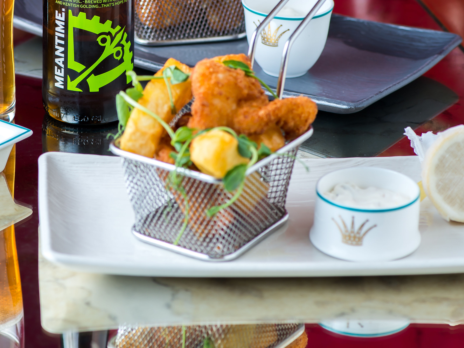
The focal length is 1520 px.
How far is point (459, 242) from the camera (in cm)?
87.5
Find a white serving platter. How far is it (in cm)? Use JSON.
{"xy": [285, 251], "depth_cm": 86.3}
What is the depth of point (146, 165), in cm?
85.4
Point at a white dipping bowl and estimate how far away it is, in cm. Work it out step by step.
Position in the image: (366, 223)
Endpoints: (313, 221), (419, 216)
Span in pixels = sqrt((419 - 313)**2 + (221 - 216)**2) = 106 px
Physical span ~ 6.0 cm
Depth = focal length * physical span / span in pixels = 1520 * 6.0 / 106 = 86.0 cm
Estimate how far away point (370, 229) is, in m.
0.84
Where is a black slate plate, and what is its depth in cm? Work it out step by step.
Position in the image: (337, 69)
Endpoints: (14, 23), (451, 50)
Span in pixels = sqrt((451 - 14)**2 + (50 - 23)**2) = 438 px
Physical span ~ 32.7 cm
Depth = focal length * physical span / span in pixels = 1520 * 32.7 / 438 = 113.5 cm
